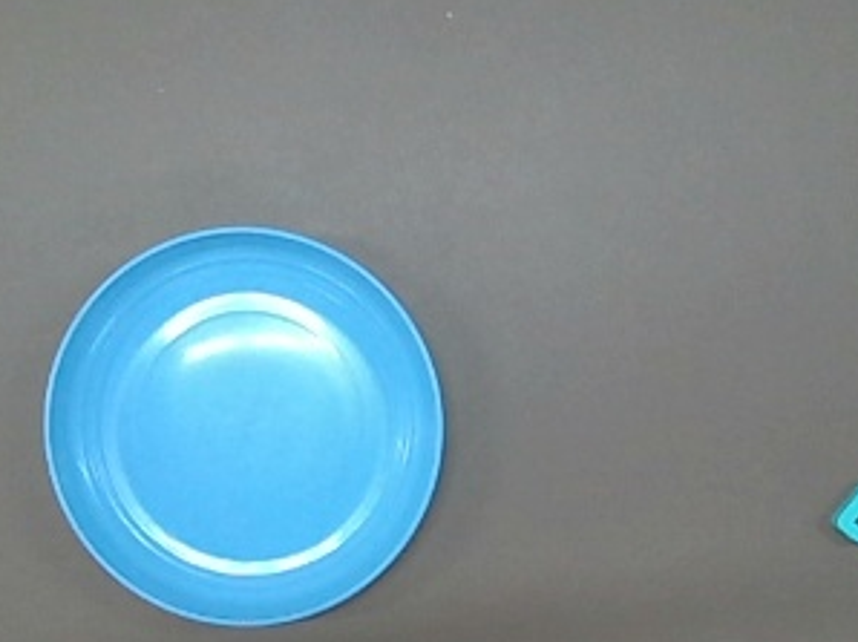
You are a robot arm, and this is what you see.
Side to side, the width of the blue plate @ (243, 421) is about 8 in.
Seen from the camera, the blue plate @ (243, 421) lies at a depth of 22 in.
